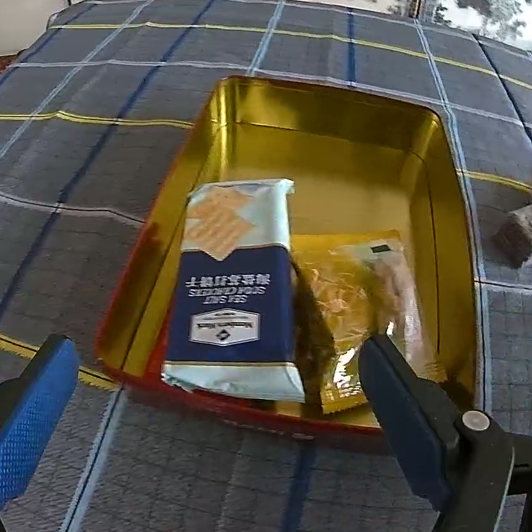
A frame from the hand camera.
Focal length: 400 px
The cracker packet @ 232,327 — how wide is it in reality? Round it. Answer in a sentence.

The real-world width of the cracker packet @ 232,327 is close to 0.05 meters.

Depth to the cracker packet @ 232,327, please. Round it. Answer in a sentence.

The cracker packet @ 232,327 appears at a camera distance of 0.16 meters.

